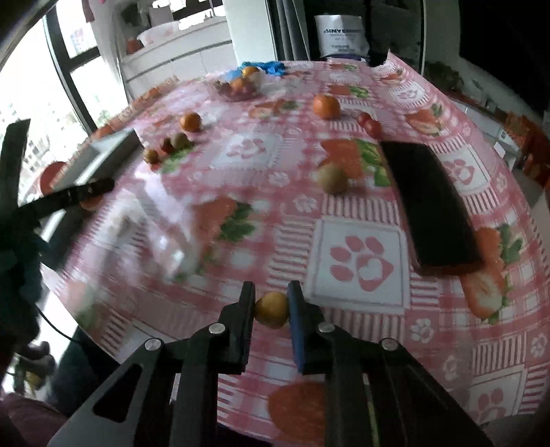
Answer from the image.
The scene depth at point (446, 184) is 15 cm.
In this image, the depth of point (130, 156) is roughly 30 cm.
Measured in 3D, the distance from point (224, 392) to point (229, 83) is 42 cm.
The vector from point (130, 156) to point (446, 184) has a length of 46 cm.
